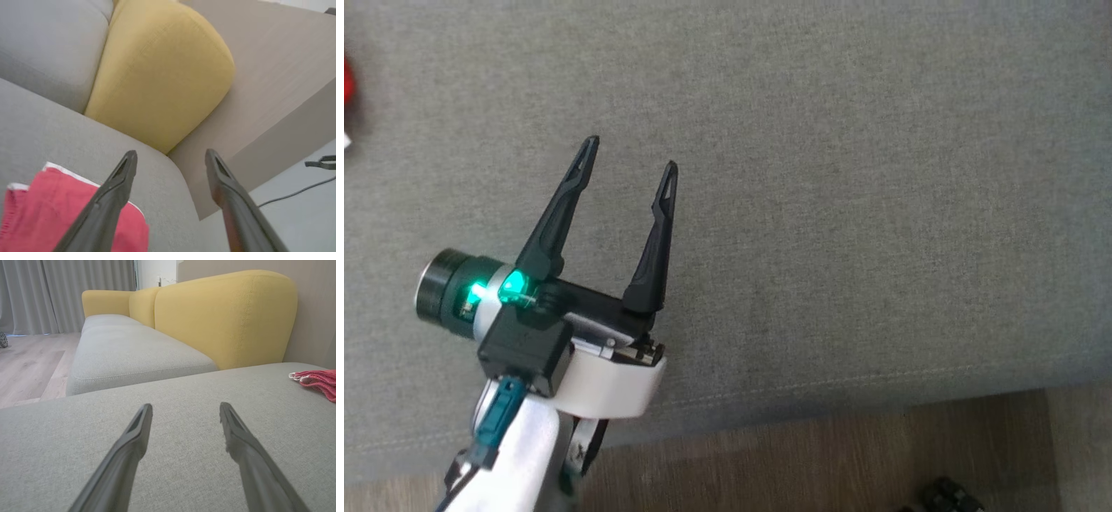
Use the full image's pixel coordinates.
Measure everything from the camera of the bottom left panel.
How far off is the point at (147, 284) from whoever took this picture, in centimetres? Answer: 268.3 centimetres
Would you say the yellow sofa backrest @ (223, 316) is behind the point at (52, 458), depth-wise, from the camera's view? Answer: yep
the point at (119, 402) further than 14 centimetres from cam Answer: yep
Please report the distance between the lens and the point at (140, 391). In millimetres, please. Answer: 368 millimetres
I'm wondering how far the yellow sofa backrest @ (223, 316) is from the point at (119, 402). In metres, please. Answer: 0.581 metres
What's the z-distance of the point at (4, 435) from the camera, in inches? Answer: 10.1 inches
